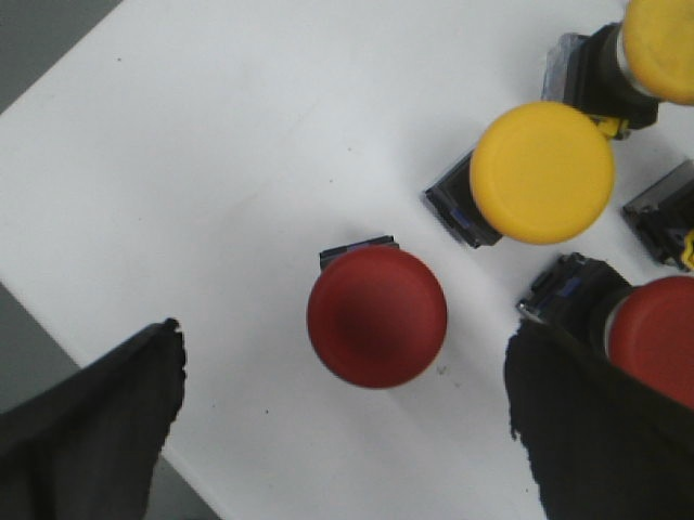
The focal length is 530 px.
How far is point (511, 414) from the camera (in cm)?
11.7
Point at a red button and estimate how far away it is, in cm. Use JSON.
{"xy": [376, 314], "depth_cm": 14.3}
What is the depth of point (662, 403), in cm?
7.8
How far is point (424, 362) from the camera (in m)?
0.144
